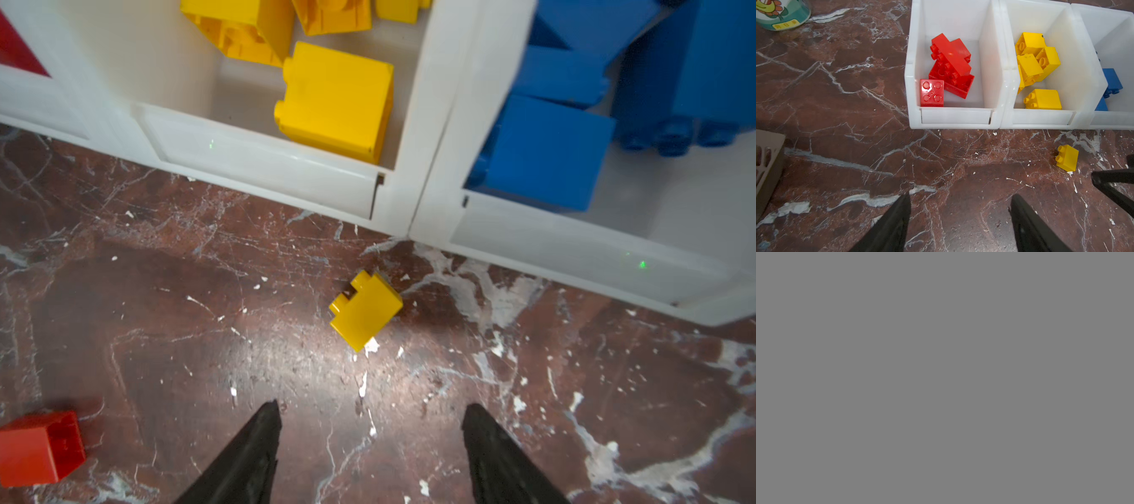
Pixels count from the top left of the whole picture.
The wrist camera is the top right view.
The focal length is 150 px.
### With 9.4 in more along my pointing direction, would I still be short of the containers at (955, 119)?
no

